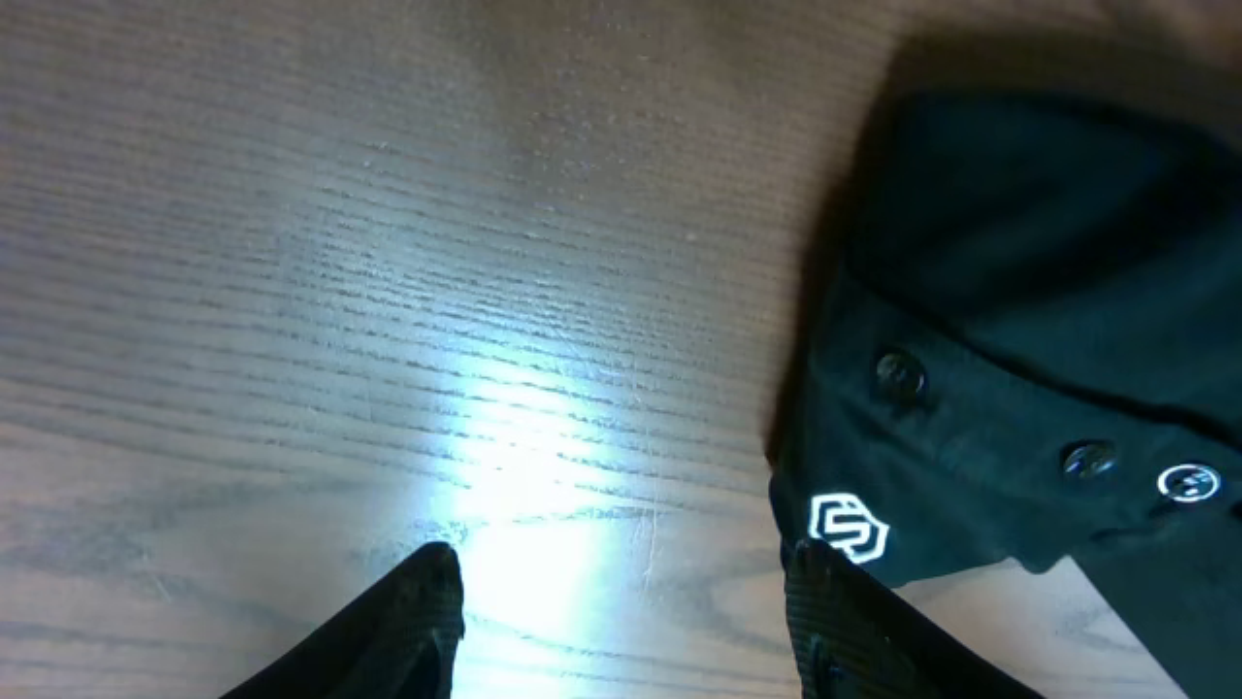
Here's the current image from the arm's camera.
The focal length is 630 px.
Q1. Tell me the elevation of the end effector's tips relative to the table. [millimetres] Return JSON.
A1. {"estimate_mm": 104}

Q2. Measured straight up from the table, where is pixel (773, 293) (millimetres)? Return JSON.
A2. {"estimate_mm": 0}

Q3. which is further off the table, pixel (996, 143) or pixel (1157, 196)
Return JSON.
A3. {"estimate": "pixel (1157, 196)"}

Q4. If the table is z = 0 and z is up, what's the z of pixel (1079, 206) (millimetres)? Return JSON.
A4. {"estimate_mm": 48}

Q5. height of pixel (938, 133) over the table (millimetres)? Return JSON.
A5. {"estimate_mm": 24}

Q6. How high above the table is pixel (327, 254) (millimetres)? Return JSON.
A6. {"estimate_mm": 0}

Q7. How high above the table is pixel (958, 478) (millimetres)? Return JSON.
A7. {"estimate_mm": 57}

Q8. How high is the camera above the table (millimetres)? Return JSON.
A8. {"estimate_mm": 175}

